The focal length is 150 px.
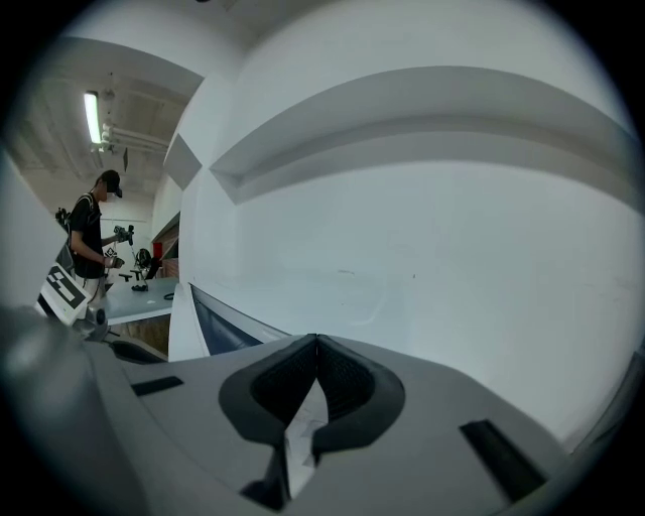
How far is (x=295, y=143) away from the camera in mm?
472

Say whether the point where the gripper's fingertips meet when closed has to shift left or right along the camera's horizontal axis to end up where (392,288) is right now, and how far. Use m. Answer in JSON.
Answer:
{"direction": "right", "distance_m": 0.185}

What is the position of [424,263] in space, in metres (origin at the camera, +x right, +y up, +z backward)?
(0.243, -0.012, -0.318)

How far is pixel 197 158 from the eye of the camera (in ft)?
1.645

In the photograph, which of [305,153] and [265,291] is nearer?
[305,153]

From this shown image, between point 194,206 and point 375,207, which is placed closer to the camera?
point 375,207

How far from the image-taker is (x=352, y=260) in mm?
407

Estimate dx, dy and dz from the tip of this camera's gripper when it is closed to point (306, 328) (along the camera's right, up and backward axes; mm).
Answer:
(-41, -181, -376)

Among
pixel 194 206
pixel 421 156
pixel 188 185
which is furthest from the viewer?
pixel 188 185

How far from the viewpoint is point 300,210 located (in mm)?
490

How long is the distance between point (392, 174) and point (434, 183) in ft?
0.359

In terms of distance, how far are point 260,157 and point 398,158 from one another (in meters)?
0.528

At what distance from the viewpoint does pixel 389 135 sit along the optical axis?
34.0 centimetres

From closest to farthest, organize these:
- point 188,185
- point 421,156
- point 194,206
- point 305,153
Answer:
point 421,156
point 305,153
point 194,206
point 188,185

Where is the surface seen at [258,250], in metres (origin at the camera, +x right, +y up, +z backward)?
(-0.258, 0.032, -0.598)

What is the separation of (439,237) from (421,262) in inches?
2.89

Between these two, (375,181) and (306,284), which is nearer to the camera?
(375,181)

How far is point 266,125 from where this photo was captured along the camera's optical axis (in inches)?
14.35

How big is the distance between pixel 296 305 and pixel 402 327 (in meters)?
0.332

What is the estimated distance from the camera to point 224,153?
47.2 cm

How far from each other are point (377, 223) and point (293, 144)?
42.1cm

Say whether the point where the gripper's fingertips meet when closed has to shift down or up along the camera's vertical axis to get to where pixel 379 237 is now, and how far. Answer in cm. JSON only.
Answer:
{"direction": "up", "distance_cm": 10.6}

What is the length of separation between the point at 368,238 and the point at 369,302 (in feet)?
0.559

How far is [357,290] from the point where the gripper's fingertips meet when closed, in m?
0.313

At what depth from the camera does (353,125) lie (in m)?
0.377

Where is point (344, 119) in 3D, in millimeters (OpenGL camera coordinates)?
(67, 409, -353)

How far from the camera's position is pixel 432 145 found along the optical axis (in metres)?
0.288
